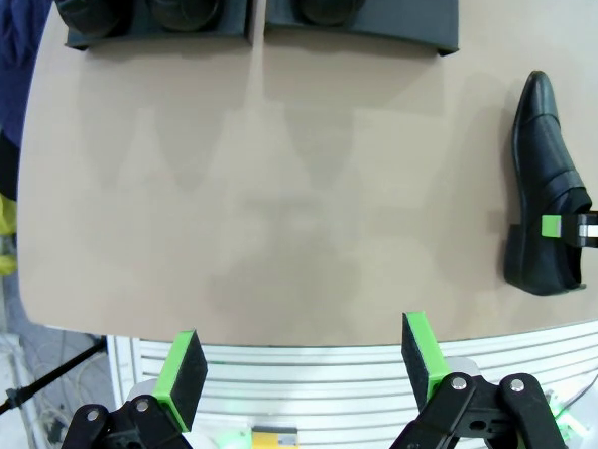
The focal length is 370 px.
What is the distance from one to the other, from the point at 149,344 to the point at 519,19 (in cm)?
76.9

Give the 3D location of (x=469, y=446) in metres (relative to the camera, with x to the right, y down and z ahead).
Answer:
(0.330, 0.428, 0.561)

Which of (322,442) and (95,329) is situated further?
(322,442)

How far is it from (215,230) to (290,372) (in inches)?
11.08

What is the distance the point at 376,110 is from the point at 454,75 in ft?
0.399

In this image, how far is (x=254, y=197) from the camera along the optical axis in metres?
0.399

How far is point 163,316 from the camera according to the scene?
39.5cm

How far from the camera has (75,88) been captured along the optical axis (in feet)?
1.260

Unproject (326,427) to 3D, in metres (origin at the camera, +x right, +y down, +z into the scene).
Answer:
(0.046, 0.340, 0.547)

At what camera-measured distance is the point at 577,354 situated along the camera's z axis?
0.570 m

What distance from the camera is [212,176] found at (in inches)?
15.59

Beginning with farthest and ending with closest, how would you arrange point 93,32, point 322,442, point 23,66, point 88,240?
point 23,66 → point 322,442 → point 88,240 → point 93,32

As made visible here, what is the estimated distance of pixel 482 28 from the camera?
0.411 metres

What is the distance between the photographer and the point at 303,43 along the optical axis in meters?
0.399

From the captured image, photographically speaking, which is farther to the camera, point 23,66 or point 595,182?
point 23,66

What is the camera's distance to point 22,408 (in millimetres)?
1197

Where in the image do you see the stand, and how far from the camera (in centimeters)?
(375, 31), 34.1 centimeters

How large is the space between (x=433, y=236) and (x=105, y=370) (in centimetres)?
143.0
